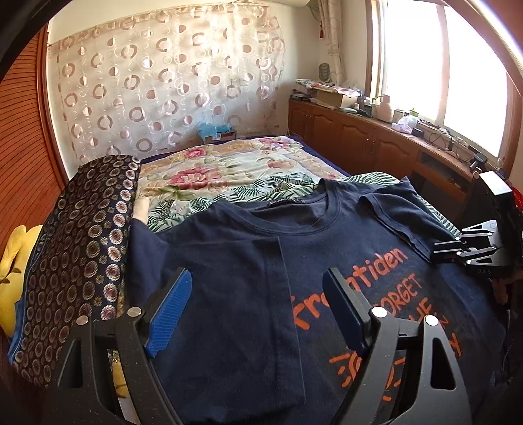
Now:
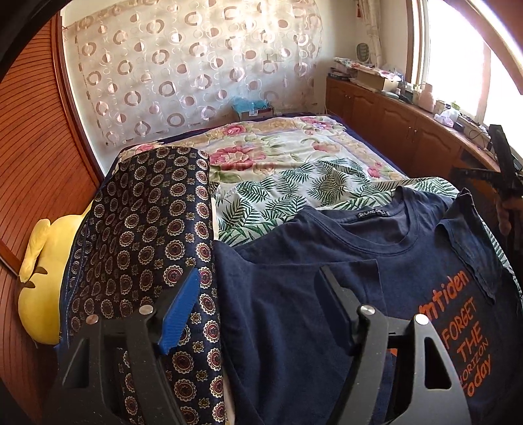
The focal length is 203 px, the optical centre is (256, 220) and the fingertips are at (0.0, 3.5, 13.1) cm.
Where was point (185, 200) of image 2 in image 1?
[110, 199]
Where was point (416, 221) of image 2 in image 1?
[337, 206]
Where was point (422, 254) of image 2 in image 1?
[341, 233]
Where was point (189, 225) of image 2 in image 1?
[109, 216]
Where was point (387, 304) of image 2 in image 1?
[291, 277]
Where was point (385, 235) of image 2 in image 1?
[296, 218]
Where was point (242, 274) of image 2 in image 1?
[156, 252]
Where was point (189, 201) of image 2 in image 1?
[112, 199]
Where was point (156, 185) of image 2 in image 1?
[95, 191]
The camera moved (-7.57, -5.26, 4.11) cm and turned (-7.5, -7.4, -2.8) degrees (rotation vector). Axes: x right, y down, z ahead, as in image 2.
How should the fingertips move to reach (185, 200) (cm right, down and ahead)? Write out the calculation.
Match in image 1: (110, 199)
Lens distortion: too large to triangulate
Depth by eye ≈ 16.1 cm
Right of the camera ≈ -5.9 cm
Down from the camera ≈ -1.6 cm
Offset = (right, down, depth) - fingertips = (-5.9, -1.6, 16.1) - (0.0, 3.5, 13.1) = (-5.9, -5.1, 3.0) cm
Is that point where the fingertips would close? no
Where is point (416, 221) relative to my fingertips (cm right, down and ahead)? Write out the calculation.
Match in image 1: (337, 206)
Lens distortion: too large to triangulate
Depth by eye ≈ 23.4 cm
Right of the camera ≈ 24.1 cm
Down from the camera ≈ 0.2 cm
Offset = (right, down, depth) - fingertips = (24.1, 0.2, 23.4) - (0.0, 3.5, 13.1) = (24.1, -3.3, 10.3) cm
Is that point where the fingertips would close? no
